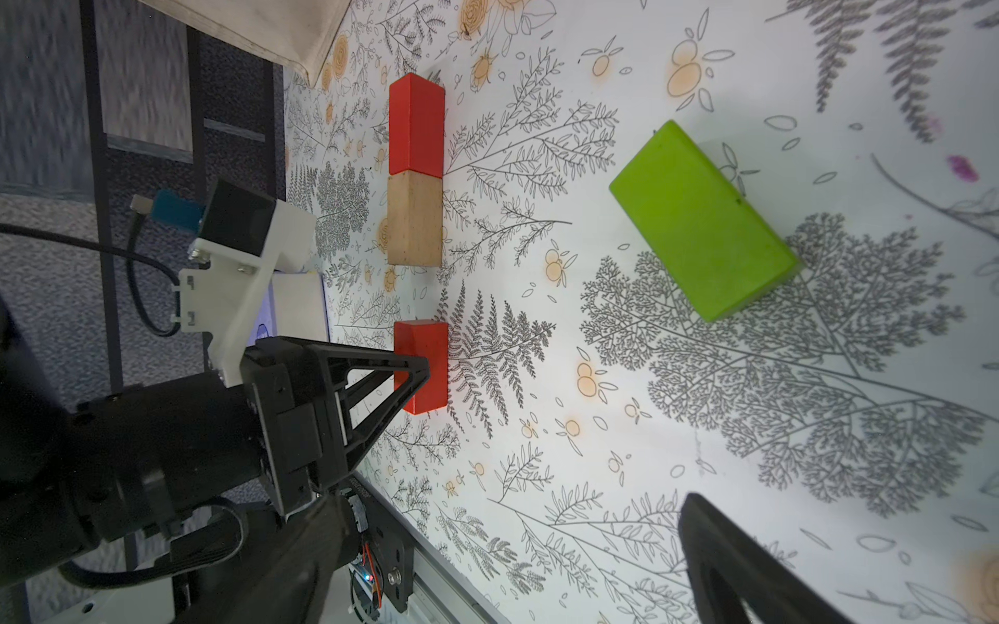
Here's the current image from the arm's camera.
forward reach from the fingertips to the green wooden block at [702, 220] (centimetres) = 5.5
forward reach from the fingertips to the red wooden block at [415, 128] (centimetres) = 20.4
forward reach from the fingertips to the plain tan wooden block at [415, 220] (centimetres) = 18.3
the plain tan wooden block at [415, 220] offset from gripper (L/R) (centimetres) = 6.4 left
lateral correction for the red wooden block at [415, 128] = left
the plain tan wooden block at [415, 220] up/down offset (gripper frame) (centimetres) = 3.3 up
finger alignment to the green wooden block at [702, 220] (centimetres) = 6.4 right and 6.2 up
